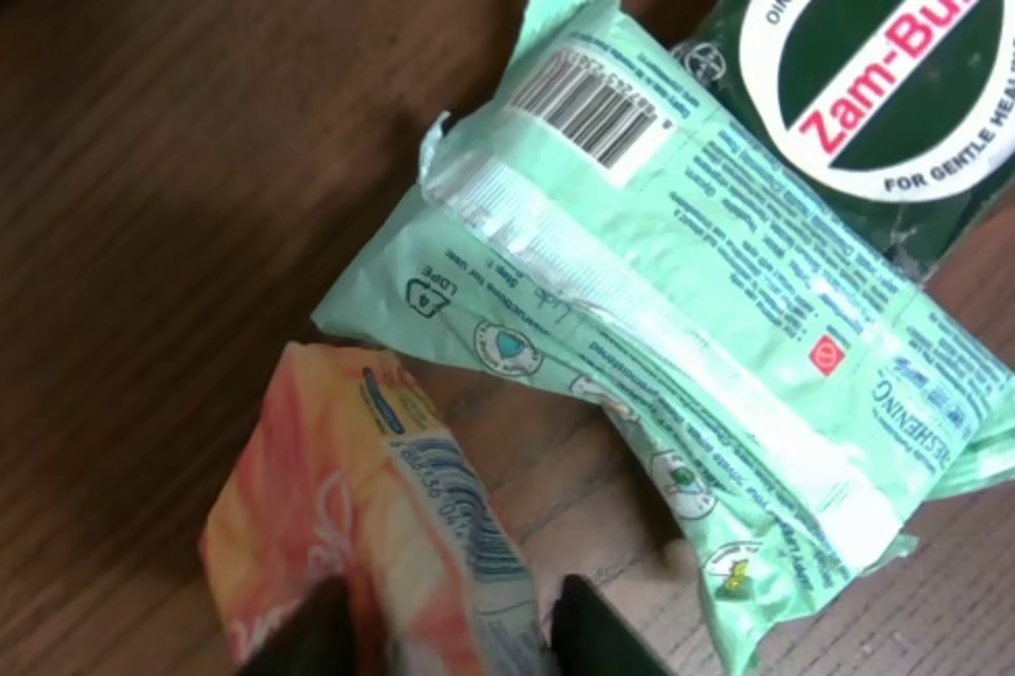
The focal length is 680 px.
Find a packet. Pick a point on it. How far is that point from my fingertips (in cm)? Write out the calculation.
Where the fingertips would meet: at (438, 614), depth ≈ 9.5 cm
Packet: at (610, 261), depth ≈ 10.8 cm
Forward = object depth − fingertip depth = 10.8 − 9.5 = 1.3 cm
Right of the fingertips ≈ 2.7 cm
Down from the fingertips ≈ -5.2 cm
Straight-line distance = √(forward² + right² + down²) = √(1.3² + 2.7² + (-5.2)²) = 6.0 cm
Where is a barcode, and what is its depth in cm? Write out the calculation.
Pixel: (573, 94)
Edges: (536, 71), (639, 138)
Size in pixels = √((639 − 536)² + (138 − 71)²) = 123 px
Physical size ≈ 2.1 cm
Depth = focal length × physical size ÷ size in pixels = 680 × 2.1 ÷ 123 = 11.6 cm
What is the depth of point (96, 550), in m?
0.146
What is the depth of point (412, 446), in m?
0.094
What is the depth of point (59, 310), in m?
0.148
